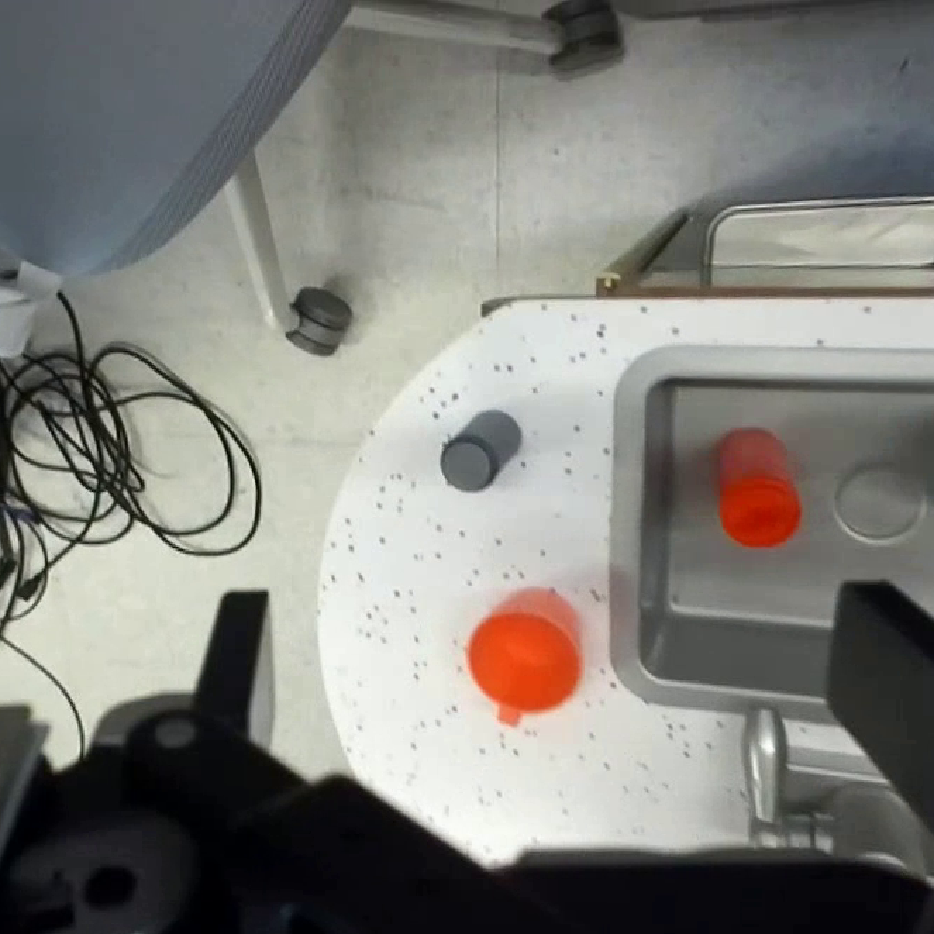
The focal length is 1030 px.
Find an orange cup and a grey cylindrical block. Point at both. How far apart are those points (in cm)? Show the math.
Orange cup: pixel (528, 636), depth ≈ 48.7 cm
Grey cylindrical block: pixel (478, 452), depth ≈ 47.3 cm
Difference in the image plane ≈ 8.9 cm
Depth difference = 48.7 - 47.3 = 1.4 cm
Straight-line distance = sqrt(difference in the image plane^2 + depth difference^2) = sqrt(8.9^2 + 1.4^2) = 9.0 cm
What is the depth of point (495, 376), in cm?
51.1
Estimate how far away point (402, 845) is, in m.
0.089
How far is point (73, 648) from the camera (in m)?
1.448
